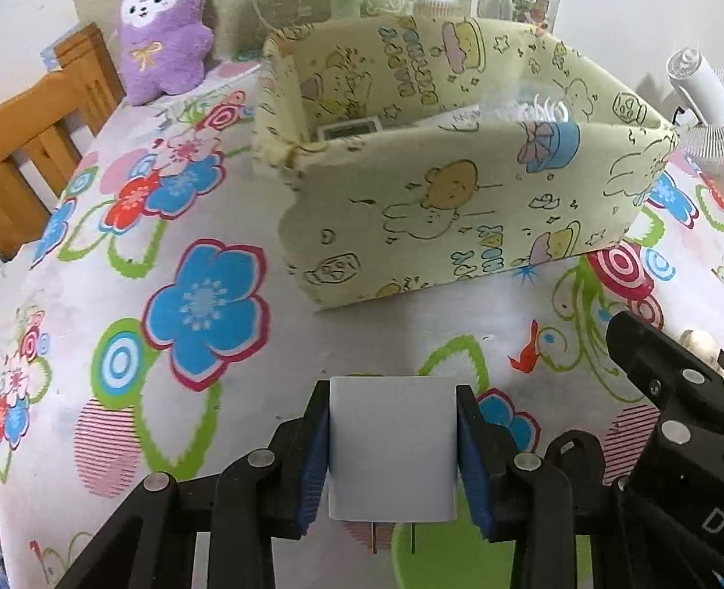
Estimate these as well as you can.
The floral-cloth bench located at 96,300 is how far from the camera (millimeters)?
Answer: Roughly 202 mm from the viewpoint.
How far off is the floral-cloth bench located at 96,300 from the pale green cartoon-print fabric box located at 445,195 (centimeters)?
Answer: The distance is about 23.6 cm.
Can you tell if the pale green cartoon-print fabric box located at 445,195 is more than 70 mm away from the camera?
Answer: yes
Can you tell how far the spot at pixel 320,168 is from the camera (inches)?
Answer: Roughly 3.9 in from the viewpoint.
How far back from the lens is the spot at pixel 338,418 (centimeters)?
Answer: 10.1 cm or so.
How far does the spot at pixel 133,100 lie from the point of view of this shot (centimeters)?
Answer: The camera is 35.4 cm from the spot at pixel 133,100.
